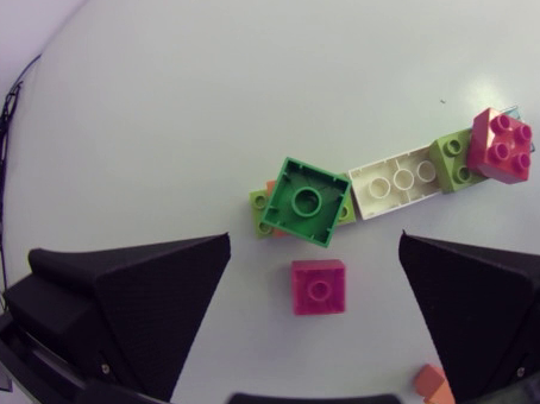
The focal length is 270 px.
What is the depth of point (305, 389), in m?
0.16
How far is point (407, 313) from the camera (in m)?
0.16
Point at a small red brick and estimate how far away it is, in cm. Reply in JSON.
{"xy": [319, 288], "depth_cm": 15.1}
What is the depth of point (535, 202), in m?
0.16
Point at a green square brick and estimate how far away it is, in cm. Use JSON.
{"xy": [303, 201], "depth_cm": 12.2}
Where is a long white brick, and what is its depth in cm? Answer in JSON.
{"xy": [396, 183], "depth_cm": 16.0}
